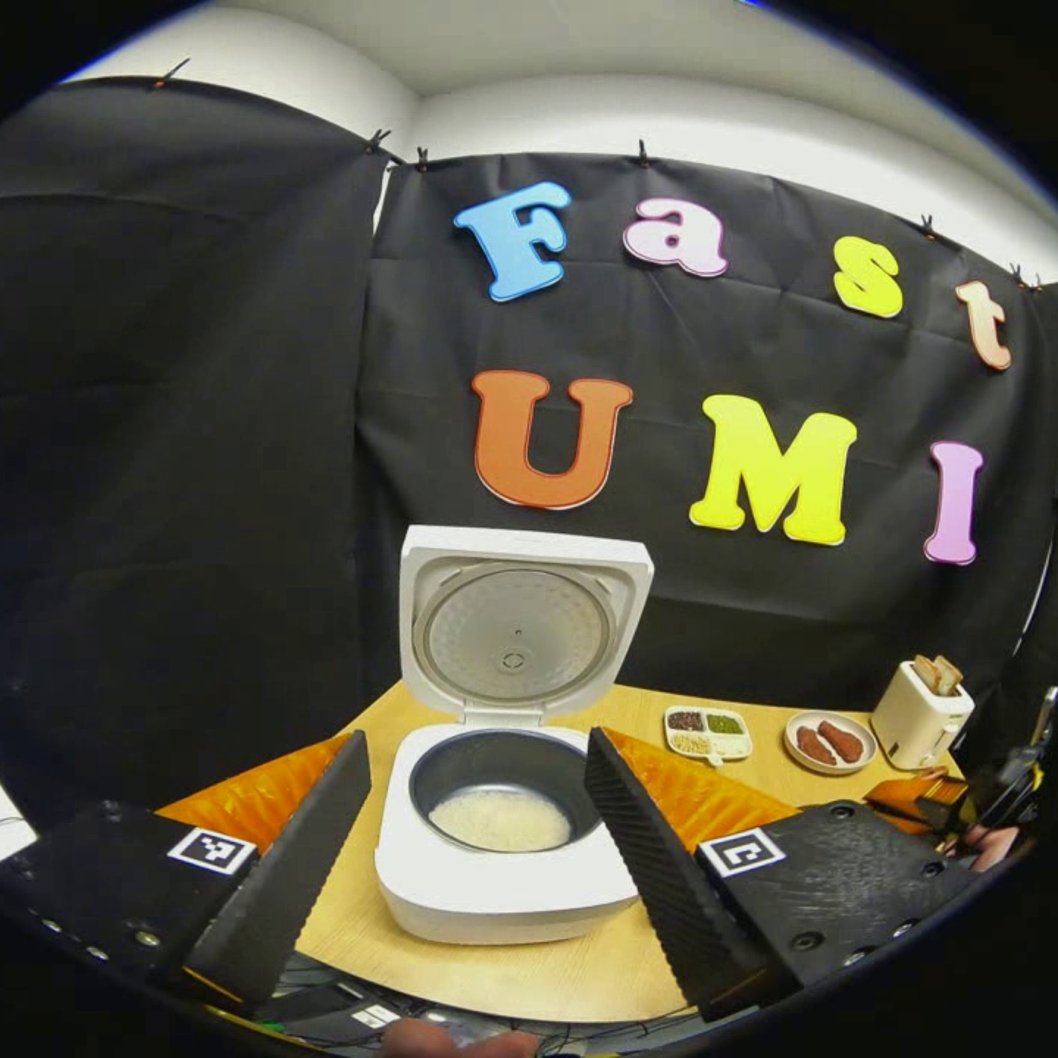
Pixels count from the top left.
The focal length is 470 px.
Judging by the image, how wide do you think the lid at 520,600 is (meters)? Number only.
0.221
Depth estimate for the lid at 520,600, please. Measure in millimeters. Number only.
413
